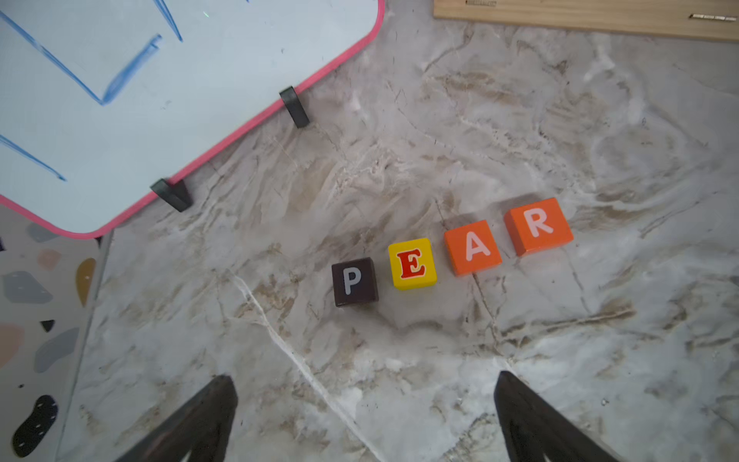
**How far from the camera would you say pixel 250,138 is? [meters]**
0.258 m

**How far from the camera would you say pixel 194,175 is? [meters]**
0.261 m

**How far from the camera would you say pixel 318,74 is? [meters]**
0.233 m

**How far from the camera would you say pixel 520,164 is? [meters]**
0.198 m

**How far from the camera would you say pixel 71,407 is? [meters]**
0.220 m

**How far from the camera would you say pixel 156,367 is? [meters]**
0.214 m

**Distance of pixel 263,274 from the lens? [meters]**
0.217 m

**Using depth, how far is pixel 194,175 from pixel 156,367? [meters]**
0.165 m

